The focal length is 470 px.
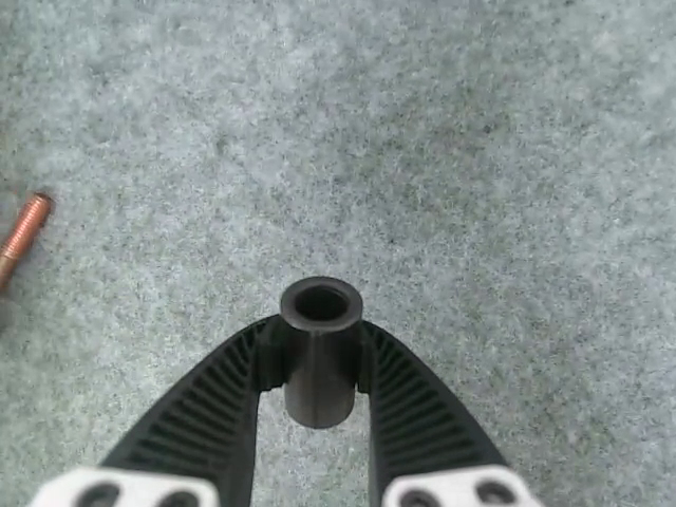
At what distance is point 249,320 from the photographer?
0.20 meters

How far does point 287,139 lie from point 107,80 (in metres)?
0.09

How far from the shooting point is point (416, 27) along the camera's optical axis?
0.19 metres

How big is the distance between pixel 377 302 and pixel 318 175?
0.06m

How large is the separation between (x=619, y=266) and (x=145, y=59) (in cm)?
21.2

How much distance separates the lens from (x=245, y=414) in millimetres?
95

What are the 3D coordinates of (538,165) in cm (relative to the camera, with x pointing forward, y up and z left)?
(18.6, 3.4, -7.4)

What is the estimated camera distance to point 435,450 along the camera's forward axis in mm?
84

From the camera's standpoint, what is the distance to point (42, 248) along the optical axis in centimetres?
21.5

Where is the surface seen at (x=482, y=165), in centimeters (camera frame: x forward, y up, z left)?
(18.9, 3.5, -5.3)

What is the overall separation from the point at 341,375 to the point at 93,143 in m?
0.16

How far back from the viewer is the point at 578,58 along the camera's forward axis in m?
0.18

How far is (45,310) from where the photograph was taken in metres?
0.22

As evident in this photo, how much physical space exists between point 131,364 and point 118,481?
15.2cm

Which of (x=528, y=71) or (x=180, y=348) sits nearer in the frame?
(x=528, y=71)

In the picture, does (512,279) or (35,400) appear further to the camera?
(35,400)

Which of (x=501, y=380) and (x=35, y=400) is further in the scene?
(x=35, y=400)

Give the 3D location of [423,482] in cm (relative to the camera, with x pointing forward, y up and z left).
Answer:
(7.6, -3.6, -1.2)

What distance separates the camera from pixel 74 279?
8.41 inches

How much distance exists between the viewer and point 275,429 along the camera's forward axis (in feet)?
0.66

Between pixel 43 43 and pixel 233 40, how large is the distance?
90 mm
